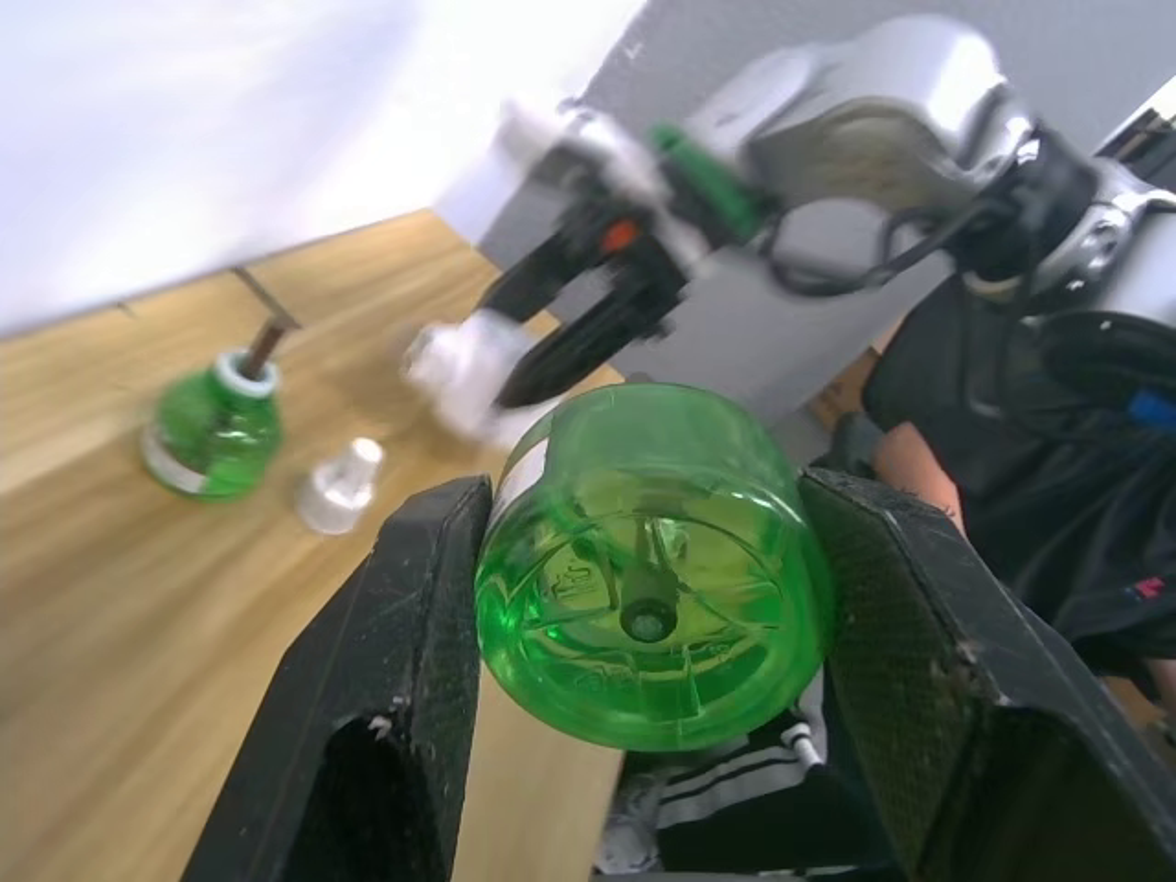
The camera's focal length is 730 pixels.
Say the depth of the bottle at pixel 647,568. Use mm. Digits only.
86
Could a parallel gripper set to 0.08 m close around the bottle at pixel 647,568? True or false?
true
